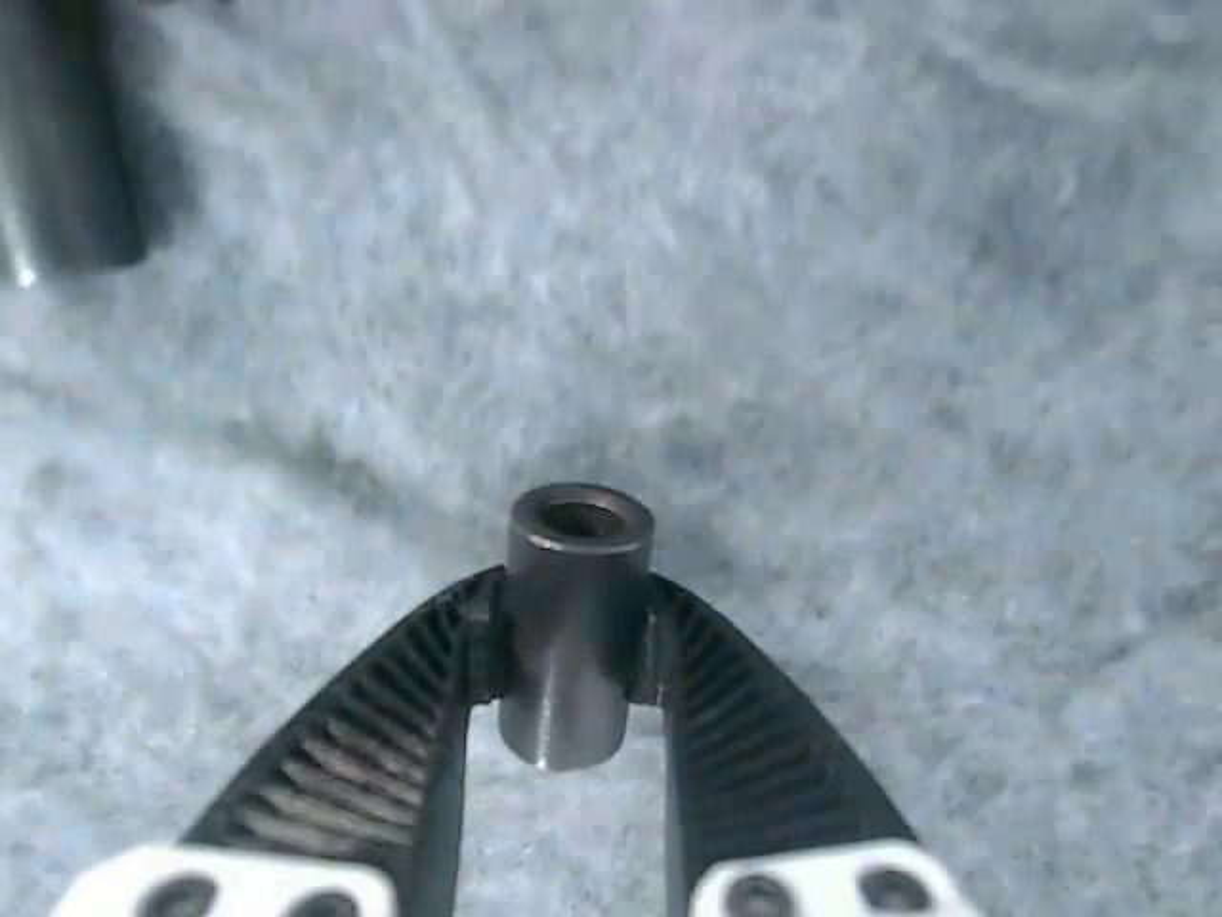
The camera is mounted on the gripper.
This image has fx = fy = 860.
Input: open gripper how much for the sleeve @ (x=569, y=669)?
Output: 0.7 in.
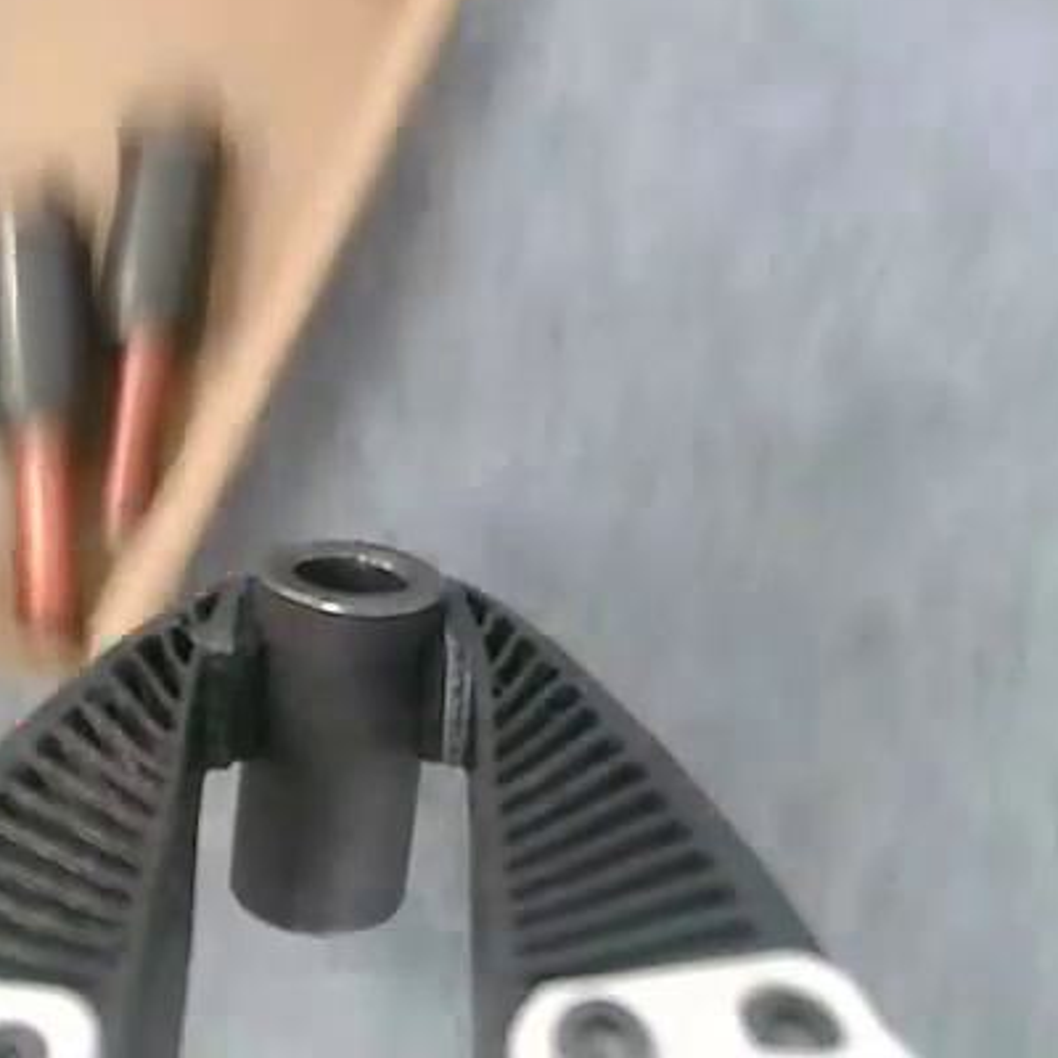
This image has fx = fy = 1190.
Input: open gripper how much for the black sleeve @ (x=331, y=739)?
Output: 0.7 in.
